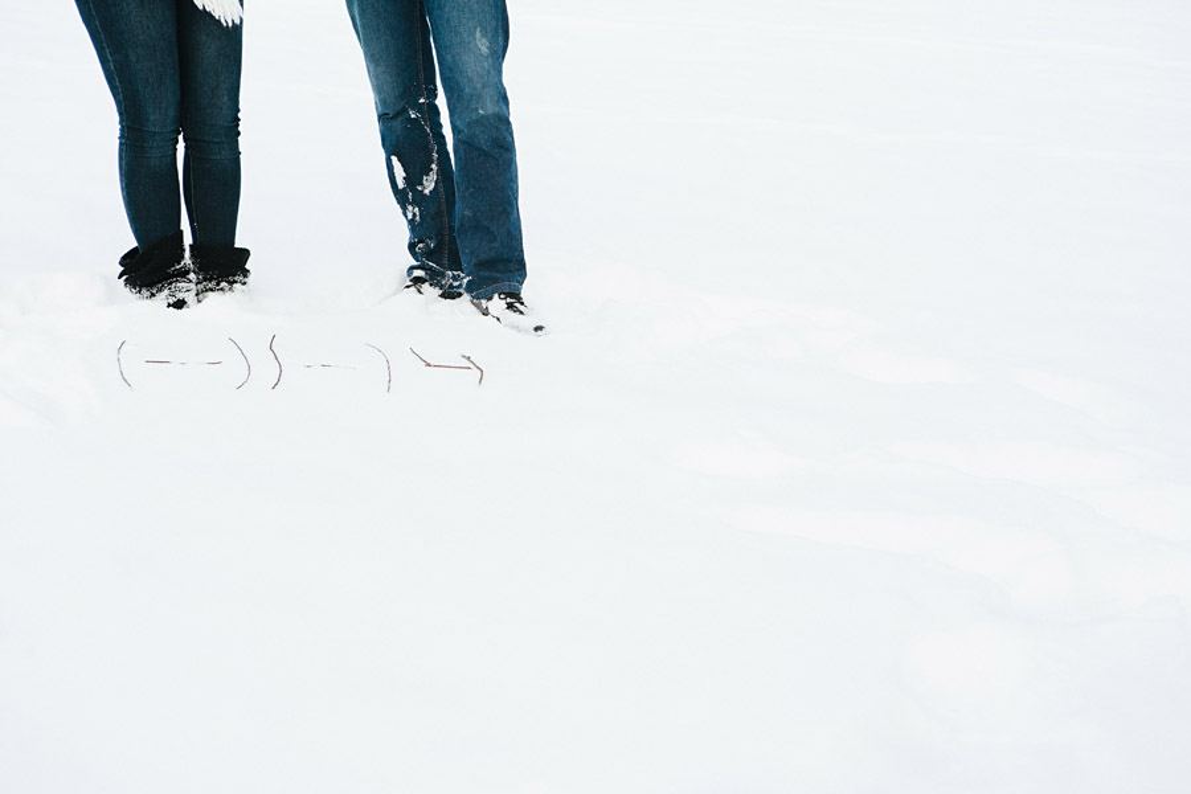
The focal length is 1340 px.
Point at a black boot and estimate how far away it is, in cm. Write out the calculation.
Location: (159, 271)
Endpoints: (125, 254), (189, 289)
Size in pixels = sqrt((189 - 125)**2 + (289 - 254)**2) = 73 px
Physical size ~ 17.5 cm
Depth = focal length * physical size / size in pixels = 1340 * 17.5 / 73 = 321.2 cm
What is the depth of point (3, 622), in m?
2.208
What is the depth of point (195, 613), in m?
2.251
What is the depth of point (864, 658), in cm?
224.8
